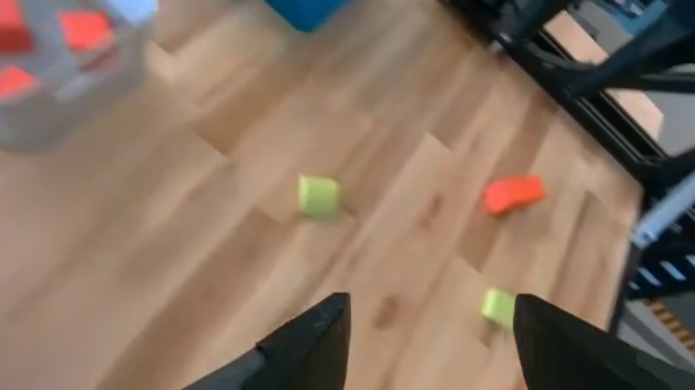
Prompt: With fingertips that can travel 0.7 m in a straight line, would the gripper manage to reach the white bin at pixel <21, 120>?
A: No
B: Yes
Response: B

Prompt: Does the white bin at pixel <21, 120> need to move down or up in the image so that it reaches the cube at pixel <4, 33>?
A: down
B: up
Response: B

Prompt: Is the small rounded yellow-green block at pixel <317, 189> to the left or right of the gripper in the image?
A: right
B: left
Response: B

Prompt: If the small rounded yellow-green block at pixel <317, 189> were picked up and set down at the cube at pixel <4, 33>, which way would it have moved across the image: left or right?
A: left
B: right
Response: A

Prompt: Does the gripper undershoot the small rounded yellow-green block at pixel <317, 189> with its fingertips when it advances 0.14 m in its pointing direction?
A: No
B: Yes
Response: B

